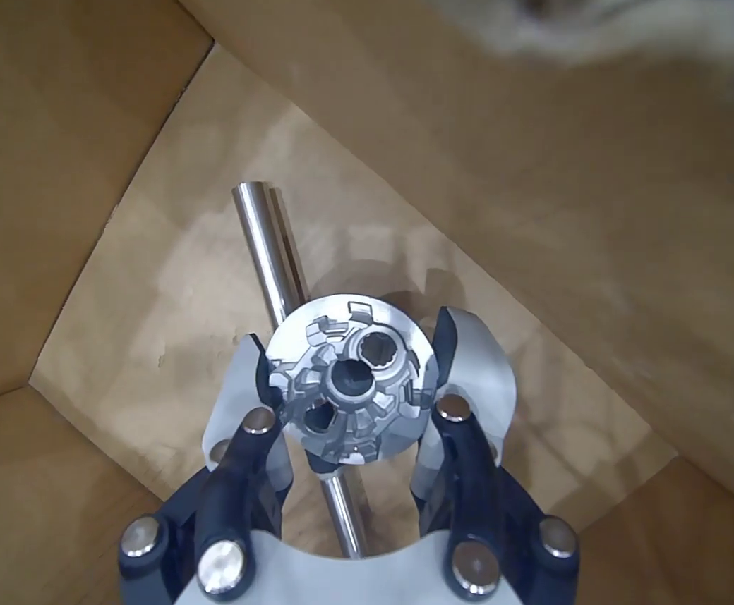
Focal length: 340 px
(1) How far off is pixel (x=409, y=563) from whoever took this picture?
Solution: 6.0 cm
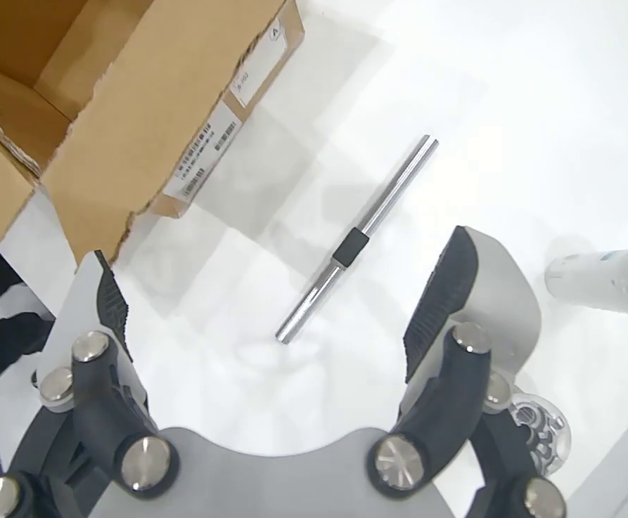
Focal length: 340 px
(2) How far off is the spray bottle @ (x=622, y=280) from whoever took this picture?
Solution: 19.3 cm
